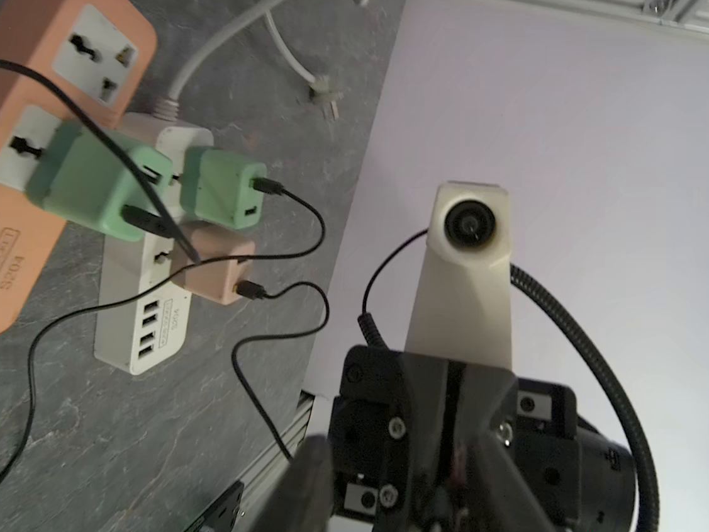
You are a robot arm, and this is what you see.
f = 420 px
camera range to the spot at 122,427 (mm) = 367
camera range to the spot at 221,295 (mm) = 288
camera range to the spot at 481,325 (mm) = 161
camera range to the spot at 542,245 (mm) = 668
